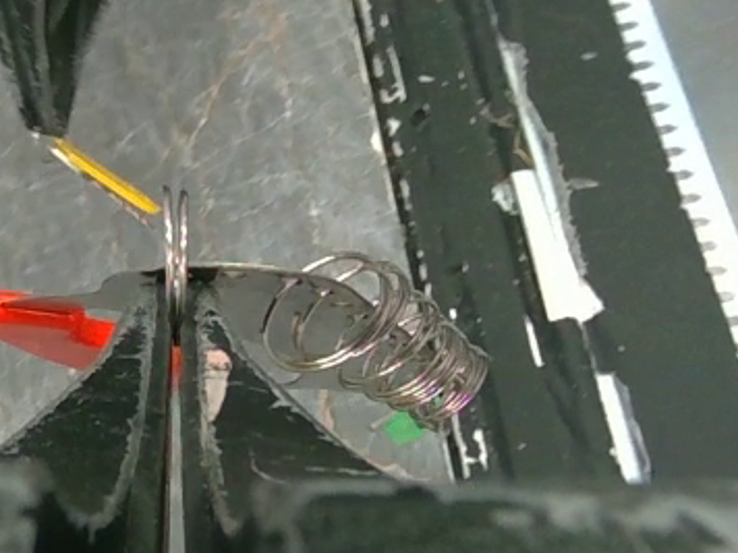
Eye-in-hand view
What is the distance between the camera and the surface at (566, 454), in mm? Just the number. 389
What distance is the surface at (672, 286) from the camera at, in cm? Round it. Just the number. 40
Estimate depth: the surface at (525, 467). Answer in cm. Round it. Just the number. 39
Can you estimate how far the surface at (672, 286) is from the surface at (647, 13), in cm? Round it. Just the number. 13
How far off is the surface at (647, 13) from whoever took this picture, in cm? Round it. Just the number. 44
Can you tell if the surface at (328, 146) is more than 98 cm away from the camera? nope
